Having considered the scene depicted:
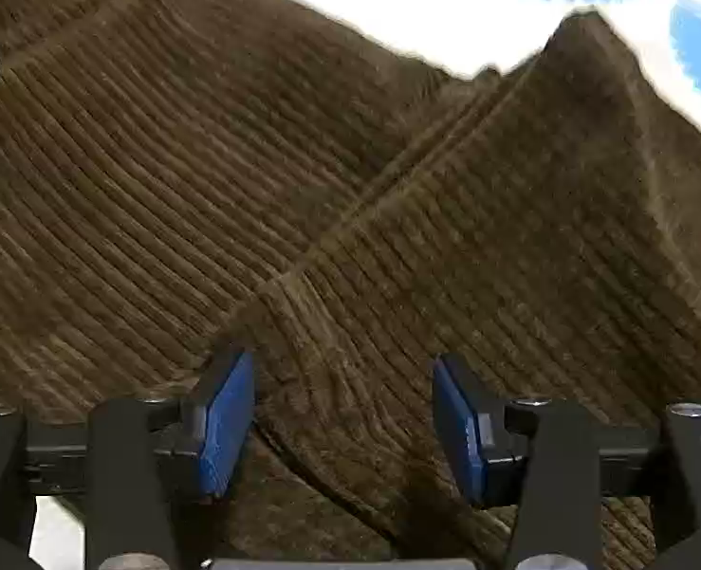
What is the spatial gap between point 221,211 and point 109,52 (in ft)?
0.308

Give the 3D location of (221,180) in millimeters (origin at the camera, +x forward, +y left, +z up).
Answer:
(257, 48, 38)

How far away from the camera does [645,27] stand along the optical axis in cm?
44.0

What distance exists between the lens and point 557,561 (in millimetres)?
63

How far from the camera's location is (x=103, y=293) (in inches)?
8.98

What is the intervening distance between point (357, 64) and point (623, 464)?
0.750 ft

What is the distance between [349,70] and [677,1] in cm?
34.7

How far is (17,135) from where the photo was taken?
25.0 centimetres

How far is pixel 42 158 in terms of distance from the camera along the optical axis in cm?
24.8

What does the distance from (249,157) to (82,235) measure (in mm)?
70

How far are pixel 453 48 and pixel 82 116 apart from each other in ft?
0.694

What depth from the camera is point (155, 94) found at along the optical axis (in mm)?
272

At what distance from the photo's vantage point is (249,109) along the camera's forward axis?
0.900 feet

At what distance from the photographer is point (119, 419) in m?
0.092

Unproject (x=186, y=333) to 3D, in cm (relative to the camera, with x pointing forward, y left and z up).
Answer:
(22.5, 5.3, -1.6)

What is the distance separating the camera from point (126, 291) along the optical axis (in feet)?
0.752

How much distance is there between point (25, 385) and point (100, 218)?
67mm

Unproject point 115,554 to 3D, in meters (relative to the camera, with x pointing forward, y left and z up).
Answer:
(0.063, 0.023, -0.027)
